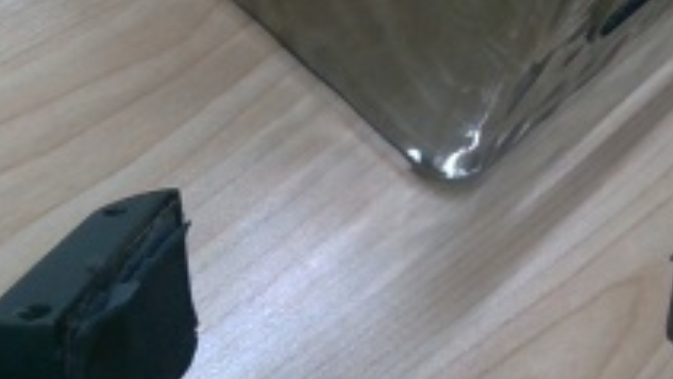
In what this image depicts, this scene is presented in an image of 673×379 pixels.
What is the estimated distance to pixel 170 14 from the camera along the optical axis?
0.190 m

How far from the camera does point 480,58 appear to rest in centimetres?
13.0

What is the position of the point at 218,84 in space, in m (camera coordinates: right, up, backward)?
(-0.029, 0.026, -0.180)

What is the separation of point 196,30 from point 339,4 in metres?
0.051

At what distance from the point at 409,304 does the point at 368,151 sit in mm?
41

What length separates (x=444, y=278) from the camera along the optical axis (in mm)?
157

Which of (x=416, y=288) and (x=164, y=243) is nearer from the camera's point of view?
(x=164, y=243)

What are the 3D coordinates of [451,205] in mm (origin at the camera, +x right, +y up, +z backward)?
(28, -4, -167)

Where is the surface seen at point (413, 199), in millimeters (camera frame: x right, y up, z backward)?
(19, -3, -167)

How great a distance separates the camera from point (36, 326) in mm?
74

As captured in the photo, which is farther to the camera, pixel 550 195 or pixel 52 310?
pixel 550 195

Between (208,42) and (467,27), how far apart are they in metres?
0.082

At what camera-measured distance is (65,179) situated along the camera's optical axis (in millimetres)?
164

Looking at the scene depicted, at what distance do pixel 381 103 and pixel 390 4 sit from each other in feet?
0.102

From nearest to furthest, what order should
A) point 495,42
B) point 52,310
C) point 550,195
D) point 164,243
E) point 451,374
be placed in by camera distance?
point 52,310, point 164,243, point 495,42, point 451,374, point 550,195

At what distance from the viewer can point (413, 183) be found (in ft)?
0.555

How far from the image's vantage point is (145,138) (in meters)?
0.170

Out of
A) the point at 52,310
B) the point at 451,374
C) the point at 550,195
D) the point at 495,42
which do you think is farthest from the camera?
the point at 550,195

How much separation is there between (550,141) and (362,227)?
0.056 m

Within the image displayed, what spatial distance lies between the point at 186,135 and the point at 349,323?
61 mm

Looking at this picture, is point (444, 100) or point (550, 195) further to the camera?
point (550, 195)

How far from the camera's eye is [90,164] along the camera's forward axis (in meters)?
0.166

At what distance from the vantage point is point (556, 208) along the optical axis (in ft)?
0.553
